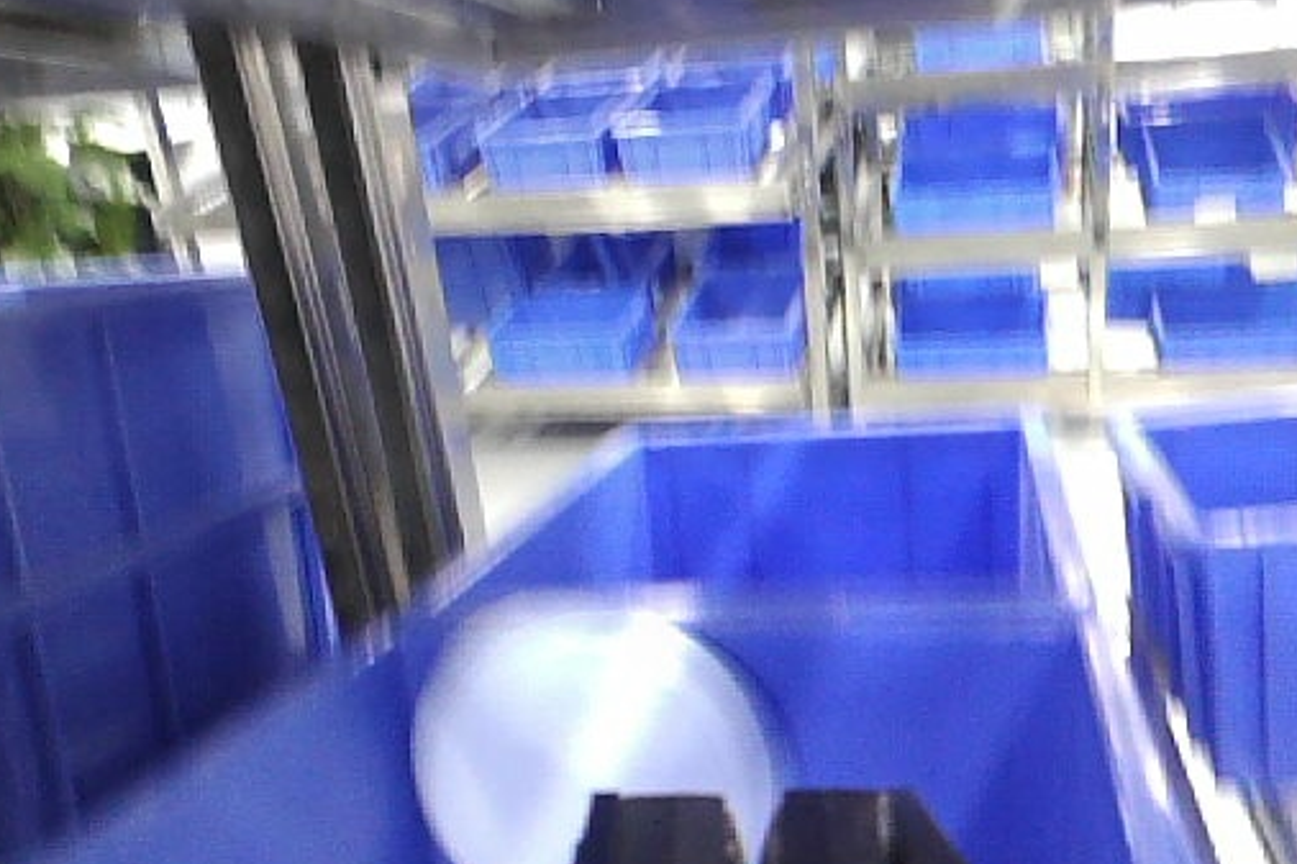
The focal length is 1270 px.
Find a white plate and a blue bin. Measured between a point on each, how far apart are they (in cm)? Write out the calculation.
White plate: at (595, 747), depth ≈ 59.5 cm
Blue bin: at (921, 703), depth ≈ 59.3 cm
Offset in the image plane ≈ 15.4 cm
Depth offset = 59.5 - 59.3 = 0.2 cm
Distance = sqrt(offset in the image plane^2 + depth offset^2) = sqrt(15.4^2 + 0.2^2) = 15.4 cm
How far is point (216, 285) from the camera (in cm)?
86.6
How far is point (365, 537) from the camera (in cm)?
92.0
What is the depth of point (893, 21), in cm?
84.4
